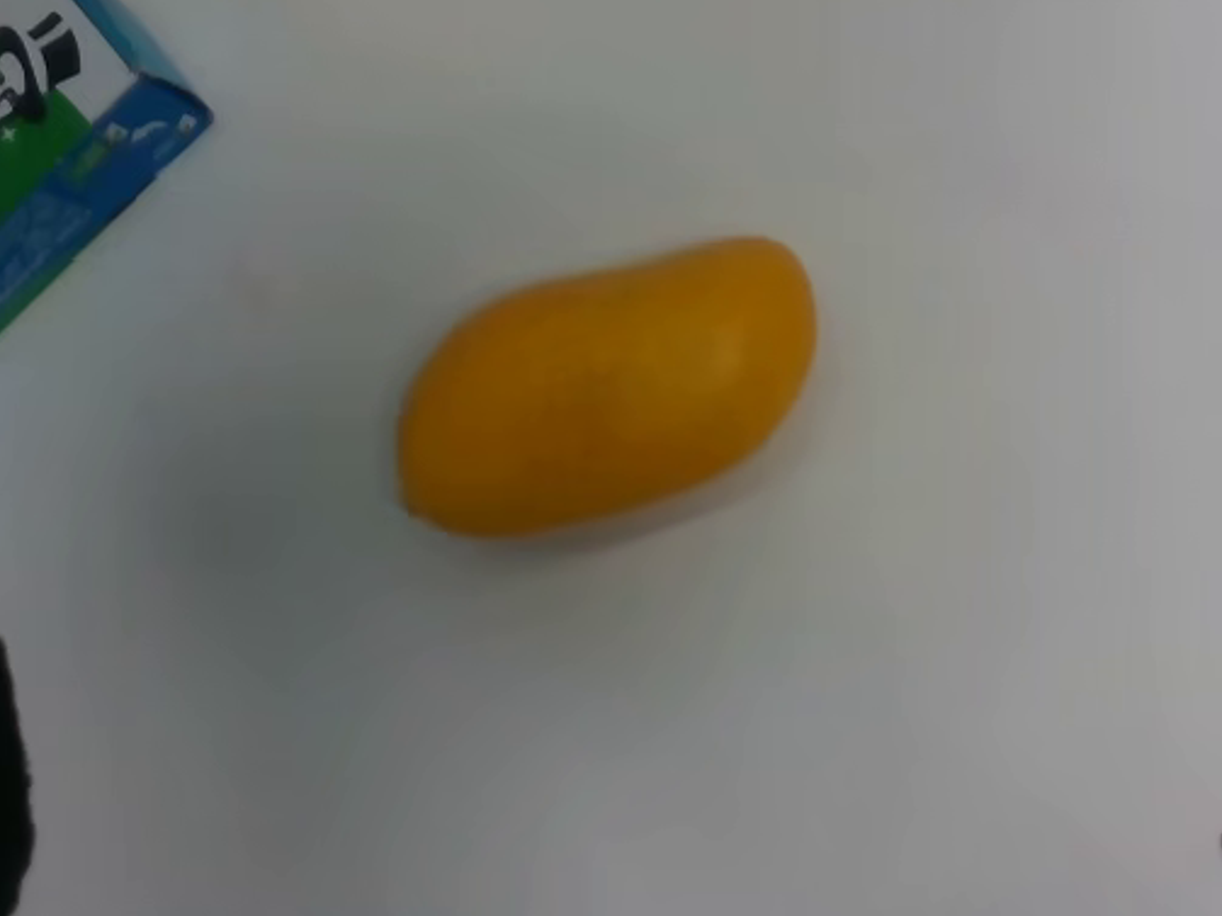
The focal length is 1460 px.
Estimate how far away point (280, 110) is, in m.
0.46
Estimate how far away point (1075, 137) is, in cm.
39.4
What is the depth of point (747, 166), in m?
0.42
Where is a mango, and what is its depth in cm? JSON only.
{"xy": [608, 382], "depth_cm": 36.1}
